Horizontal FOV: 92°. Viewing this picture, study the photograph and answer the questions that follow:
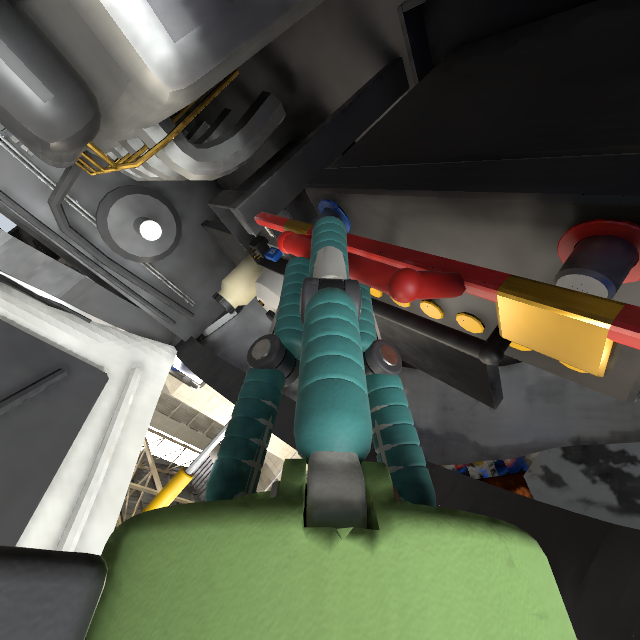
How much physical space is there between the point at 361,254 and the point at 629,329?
10.6 centimetres

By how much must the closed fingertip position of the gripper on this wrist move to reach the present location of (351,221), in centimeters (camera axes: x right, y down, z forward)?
(1.9, -5.0, 8.8)

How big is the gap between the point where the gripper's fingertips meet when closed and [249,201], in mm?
168

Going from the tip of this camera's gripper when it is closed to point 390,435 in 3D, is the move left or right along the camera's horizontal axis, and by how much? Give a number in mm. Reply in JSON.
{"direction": "right", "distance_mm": 18}

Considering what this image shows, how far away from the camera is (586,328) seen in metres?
0.090

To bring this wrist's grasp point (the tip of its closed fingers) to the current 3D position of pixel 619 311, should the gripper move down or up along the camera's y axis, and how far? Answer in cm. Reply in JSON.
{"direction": "down", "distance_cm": 1.7}

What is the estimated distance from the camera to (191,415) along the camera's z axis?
12.169 m

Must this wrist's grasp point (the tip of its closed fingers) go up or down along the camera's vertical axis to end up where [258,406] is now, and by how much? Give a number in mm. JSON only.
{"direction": "down", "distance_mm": 46}

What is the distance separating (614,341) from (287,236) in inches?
5.13

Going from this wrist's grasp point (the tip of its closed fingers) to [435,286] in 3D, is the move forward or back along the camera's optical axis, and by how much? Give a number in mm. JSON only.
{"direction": "back", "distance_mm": 24}

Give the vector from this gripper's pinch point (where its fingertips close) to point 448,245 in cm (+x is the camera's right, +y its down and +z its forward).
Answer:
(6.7, -2.1, 3.9)

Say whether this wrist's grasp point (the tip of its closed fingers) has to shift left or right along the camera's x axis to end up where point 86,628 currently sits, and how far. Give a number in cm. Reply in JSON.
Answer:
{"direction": "left", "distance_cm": 2.9}

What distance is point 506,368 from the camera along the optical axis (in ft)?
2.191

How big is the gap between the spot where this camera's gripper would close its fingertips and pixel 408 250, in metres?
0.041

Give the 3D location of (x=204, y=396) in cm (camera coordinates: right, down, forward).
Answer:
(-275.8, 182.7, 738.4)

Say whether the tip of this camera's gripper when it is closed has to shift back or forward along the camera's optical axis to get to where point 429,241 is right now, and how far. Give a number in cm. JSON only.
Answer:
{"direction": "forward", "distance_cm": 4.7}

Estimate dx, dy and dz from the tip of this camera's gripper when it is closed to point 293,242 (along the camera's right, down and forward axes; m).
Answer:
(-0.016, -0.018, 0.021)

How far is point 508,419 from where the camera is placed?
0.580m

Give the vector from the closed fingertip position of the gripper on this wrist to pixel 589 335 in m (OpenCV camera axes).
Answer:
(0.077, 0.024, -0.038)
